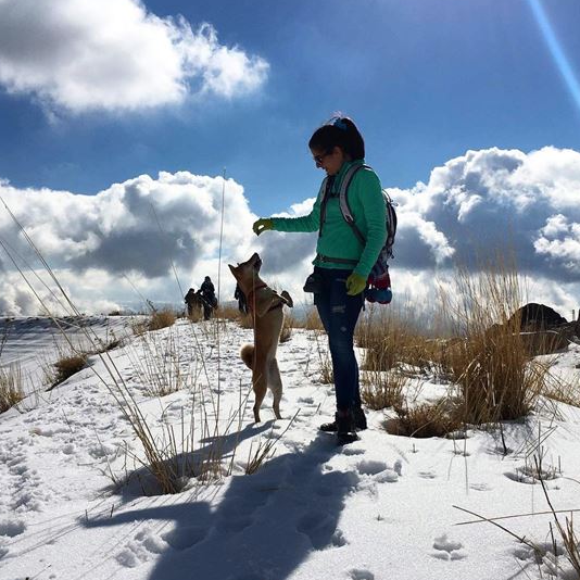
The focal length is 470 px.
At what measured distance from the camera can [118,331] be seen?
41.4ft

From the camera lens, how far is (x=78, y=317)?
8.35 feet

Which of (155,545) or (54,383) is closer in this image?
(155,545)

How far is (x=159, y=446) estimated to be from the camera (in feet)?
9.92

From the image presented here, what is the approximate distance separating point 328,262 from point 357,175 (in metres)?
0.55

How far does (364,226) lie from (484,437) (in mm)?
1430

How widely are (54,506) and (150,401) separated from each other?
7.15 feet

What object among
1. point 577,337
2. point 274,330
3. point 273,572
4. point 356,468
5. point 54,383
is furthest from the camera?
point 577,337

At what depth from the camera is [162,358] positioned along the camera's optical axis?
22.3 feet

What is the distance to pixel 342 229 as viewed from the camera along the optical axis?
9.30 ft

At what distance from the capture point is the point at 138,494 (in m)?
2.27

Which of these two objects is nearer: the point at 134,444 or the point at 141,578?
the point at 141,578

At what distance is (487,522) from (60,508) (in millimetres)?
1849

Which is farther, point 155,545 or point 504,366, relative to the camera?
point 504,366

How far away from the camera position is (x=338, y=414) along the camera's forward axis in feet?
9.16

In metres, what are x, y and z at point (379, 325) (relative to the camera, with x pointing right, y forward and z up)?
(1.08, 5.61, -0.43)

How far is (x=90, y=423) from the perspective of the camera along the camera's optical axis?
3.74 m

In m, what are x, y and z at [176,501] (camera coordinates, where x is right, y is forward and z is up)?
(-0.49, 2.04, -0.92)

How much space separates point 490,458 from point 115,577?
180cm

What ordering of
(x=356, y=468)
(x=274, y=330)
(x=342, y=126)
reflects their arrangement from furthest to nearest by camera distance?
(x=274, y=330) → (x=342, y=126) → (x=356, y=468)

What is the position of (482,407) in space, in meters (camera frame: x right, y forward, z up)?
(1.24, 2.99, -0.76)

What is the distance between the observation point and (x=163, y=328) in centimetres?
1103

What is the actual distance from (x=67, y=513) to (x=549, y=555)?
6.28ft
